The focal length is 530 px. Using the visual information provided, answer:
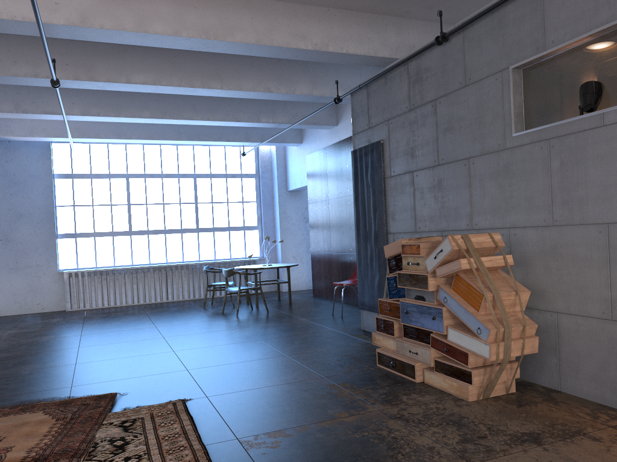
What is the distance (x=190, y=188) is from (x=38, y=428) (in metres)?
9.38

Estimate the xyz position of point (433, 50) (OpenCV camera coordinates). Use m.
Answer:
(1.08, -2.02, 5.62)

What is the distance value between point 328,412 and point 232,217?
9700 millimetres

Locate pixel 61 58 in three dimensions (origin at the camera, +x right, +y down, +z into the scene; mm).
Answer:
(-3373, -2313, 6675)

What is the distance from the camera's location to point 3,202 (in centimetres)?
1119

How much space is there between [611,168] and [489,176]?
1.28 metres

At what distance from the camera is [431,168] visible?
18.9 ft

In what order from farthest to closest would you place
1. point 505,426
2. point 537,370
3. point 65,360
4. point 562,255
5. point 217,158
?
point 217,158 > point 65,360 > point 537,370 > point 562,255 > point 505,426

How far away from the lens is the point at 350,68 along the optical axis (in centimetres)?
828

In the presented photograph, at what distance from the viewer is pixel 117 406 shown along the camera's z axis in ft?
14.7

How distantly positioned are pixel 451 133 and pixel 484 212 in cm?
94

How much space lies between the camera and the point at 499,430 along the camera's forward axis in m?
3.53

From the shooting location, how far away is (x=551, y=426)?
11.7ft

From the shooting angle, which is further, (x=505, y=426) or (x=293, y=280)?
(x=293, y=280)

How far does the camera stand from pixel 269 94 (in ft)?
25.7

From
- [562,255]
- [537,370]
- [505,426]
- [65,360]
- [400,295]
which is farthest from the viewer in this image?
[65,360]

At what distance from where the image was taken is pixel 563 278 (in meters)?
4.21

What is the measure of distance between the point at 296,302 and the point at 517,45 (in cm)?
736

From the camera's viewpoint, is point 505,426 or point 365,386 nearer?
point 505,426

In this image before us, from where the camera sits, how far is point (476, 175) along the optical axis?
5.09 metres

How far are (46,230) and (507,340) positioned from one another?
34.9ft

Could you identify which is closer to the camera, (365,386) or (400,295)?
(365,386)

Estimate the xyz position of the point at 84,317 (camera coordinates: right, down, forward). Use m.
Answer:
(-4.78, 1.45, 10.32)
